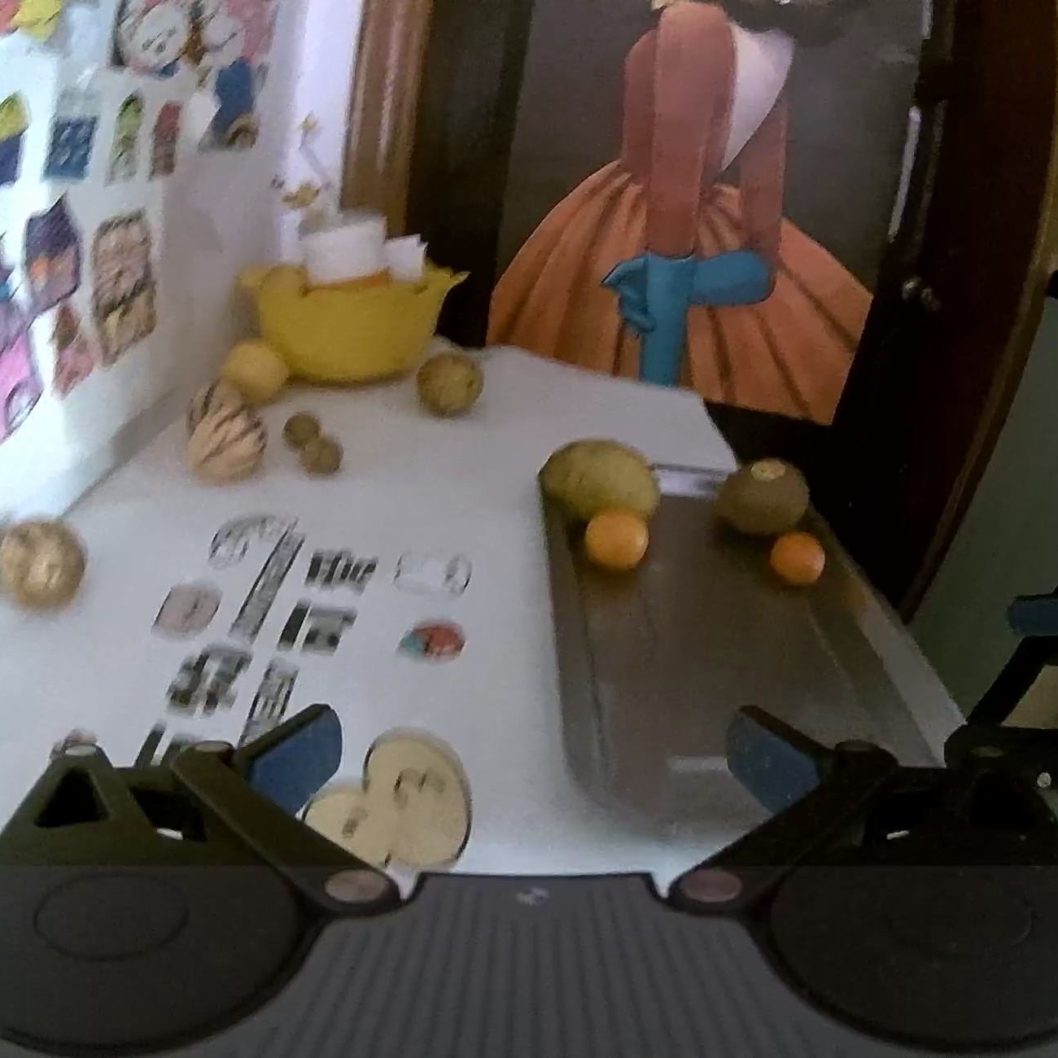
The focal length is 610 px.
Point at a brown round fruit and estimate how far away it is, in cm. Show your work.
Position in the image: (448, 380)
Edges: (417, 388), (483, 380)
Size in pixels = sqrt((483 - 417)^2 + (388 - 380)^2) = 66 px
Physical size ≈ 5.5 cm
Distance = focal length * physical size / size in pixels = 610 * 5.5 / 66 = 50.8 cm
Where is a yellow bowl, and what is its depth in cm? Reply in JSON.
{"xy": [331, 332], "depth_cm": 47.0}
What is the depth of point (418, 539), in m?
0.35
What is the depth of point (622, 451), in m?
0.36
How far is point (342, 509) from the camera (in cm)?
36.1
